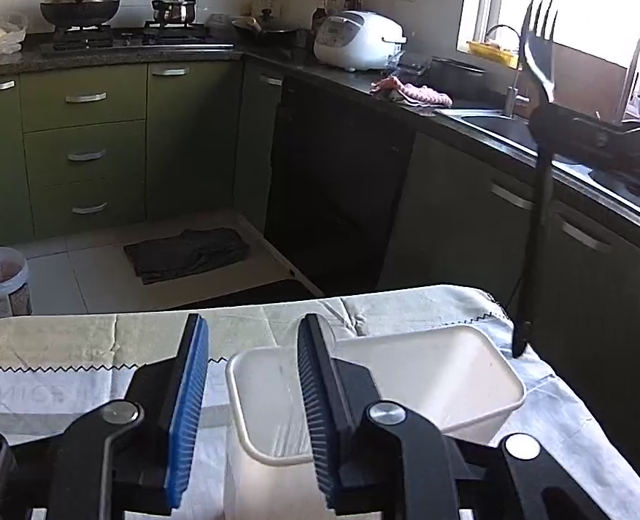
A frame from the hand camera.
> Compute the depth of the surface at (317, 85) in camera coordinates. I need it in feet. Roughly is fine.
Approx. 4 feet
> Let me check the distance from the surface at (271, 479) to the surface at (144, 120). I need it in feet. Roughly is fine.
Approx. 5 feet
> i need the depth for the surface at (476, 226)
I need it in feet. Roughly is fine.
Approx. 3 feet
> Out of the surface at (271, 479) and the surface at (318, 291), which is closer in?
The surface at (271, 479)
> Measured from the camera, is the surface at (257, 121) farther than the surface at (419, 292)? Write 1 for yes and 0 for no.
1
